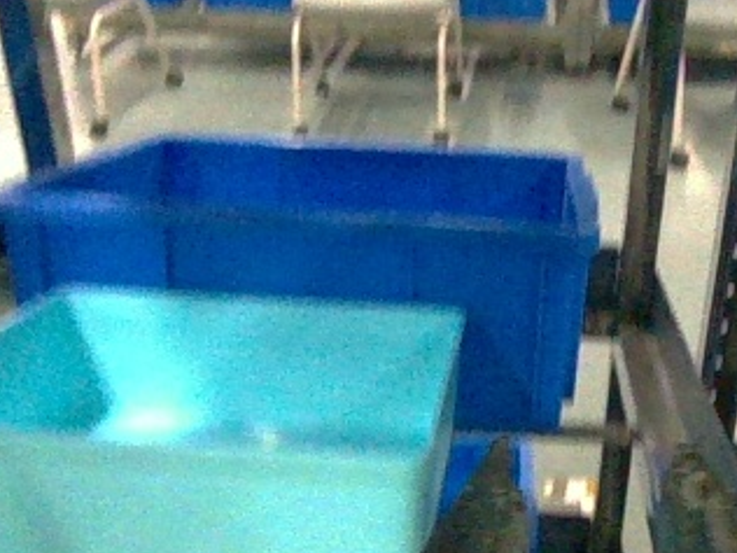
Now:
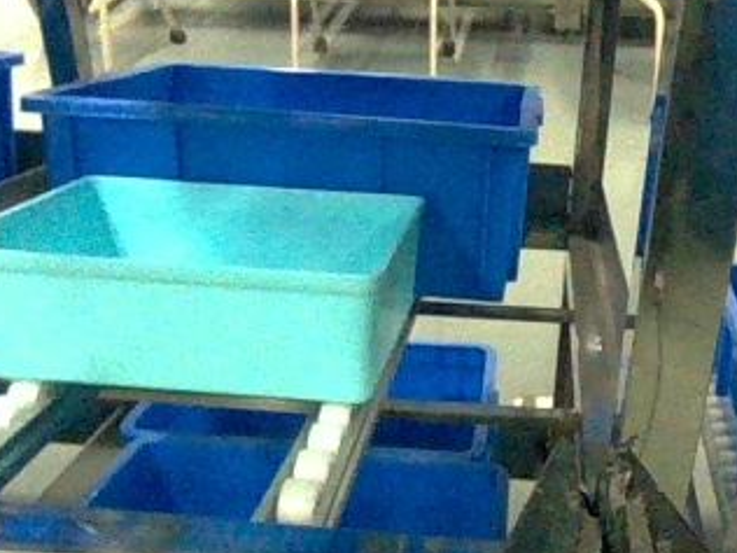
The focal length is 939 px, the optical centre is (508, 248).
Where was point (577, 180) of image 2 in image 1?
[625, 261]
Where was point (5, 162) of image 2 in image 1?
out of view
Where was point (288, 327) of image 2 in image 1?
[307, 518]
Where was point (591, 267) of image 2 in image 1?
[650, 370]
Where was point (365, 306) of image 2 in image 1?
[408, 499]
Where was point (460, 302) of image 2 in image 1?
[505, 428]
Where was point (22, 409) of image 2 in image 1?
out of view
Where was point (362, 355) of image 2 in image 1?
out of view
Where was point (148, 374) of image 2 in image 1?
out of view
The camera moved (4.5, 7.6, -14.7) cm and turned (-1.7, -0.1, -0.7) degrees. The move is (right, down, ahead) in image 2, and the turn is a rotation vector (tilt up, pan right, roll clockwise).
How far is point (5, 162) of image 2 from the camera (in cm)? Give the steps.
In image 1: out of view, so can't triangulate
Depth by eye ≈ 120.8 cm
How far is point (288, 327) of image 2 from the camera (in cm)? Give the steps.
In image 1: (307, 518)
Lens distortion: small
Corrected for the turn = (307, 518) rotated by (1.7, 0.1, 0.7) degrees = (307, 486)
Shift in y = 486 - 327 = 159 px
Pixels from centre = 486 - 248 = 238 px
Depth = (focal length * move down - pixels from centre * move ahead) / shift = (939 * 7.6 - 238 * (-14.7)) / 159 = (7136.4 - (-3498.6)) / 159 = 10635 / 159 = 66.9 cm
